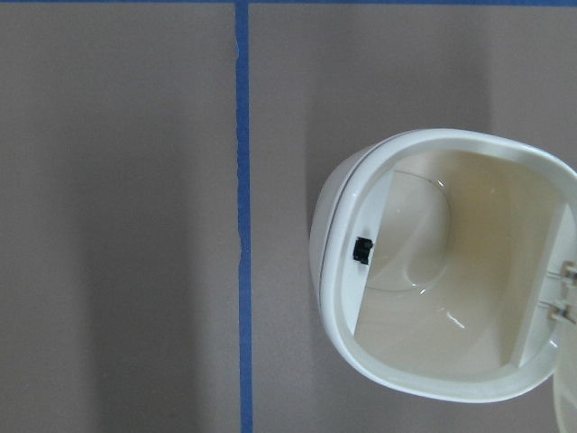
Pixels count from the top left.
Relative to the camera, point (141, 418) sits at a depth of 344 millimetres.
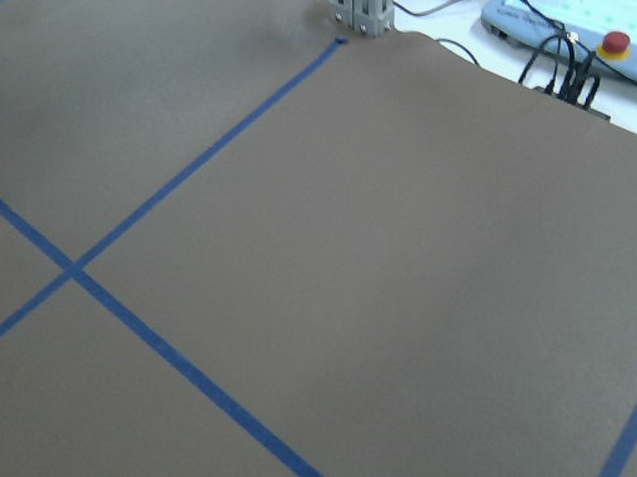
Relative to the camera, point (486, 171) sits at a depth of 541 millimetres.
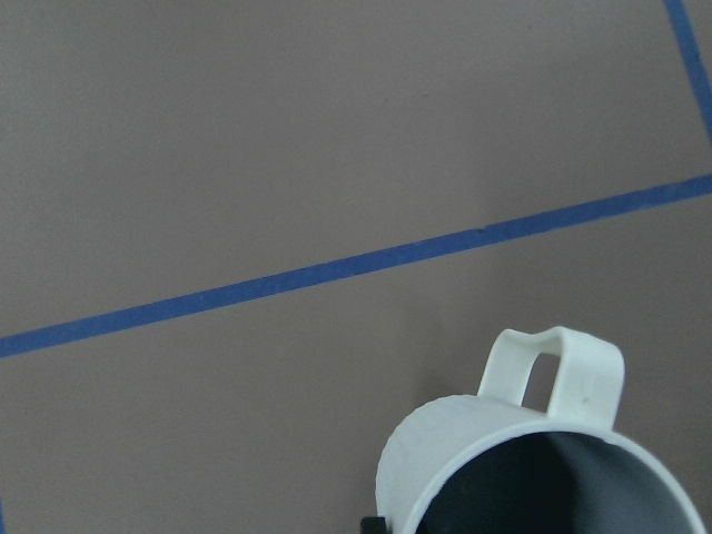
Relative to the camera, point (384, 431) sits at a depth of 255 millimetres.
